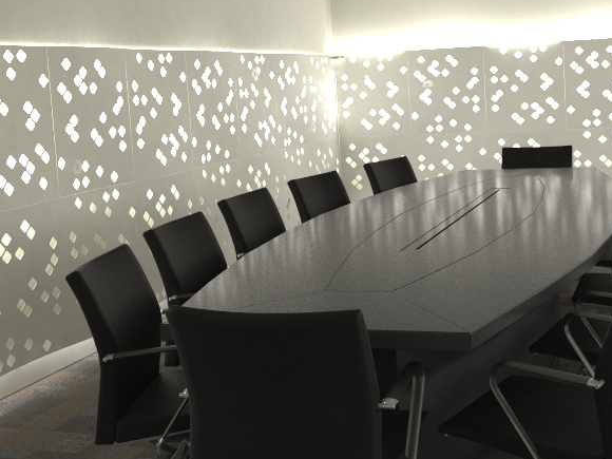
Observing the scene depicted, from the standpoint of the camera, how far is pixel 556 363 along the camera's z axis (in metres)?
3.58

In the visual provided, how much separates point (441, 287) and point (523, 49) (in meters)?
4.82

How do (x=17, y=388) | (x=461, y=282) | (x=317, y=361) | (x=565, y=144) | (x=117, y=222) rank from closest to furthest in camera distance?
(x=317, y=361), (x=461, y=282), (x=17, y=388), (x=117, y=222), (x=565, y=144)

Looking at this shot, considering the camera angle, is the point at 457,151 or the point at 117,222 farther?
the point at 457,151

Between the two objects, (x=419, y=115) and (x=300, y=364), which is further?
(x=419, y=115)

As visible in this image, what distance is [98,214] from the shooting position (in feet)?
14.6

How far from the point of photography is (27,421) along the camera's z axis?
3621mm

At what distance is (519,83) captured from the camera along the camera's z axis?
22.4 ft

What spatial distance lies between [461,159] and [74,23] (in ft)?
11.7

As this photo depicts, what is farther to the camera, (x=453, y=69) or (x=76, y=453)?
(x=453, y=69)

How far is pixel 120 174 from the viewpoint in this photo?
460cm

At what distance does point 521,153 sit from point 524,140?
4.83 ft

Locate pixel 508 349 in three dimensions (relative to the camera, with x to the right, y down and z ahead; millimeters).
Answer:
(637, 379, 2935)

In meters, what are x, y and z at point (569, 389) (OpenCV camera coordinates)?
(0.67, 0.41, 2.36)

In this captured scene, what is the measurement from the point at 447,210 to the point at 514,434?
1709mm

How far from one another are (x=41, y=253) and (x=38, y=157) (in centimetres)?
40

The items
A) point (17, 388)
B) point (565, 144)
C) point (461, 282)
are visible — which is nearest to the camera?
point (461, 282)

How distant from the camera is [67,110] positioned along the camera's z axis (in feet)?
13.7

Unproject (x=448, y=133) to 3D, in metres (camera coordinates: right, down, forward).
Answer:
(1.10, -0.74, 7.11)

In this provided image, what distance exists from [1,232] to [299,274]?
163 centimetres

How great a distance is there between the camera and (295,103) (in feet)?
21.7

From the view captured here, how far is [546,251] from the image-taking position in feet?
9.01

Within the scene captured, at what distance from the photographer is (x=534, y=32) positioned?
22.5 feet
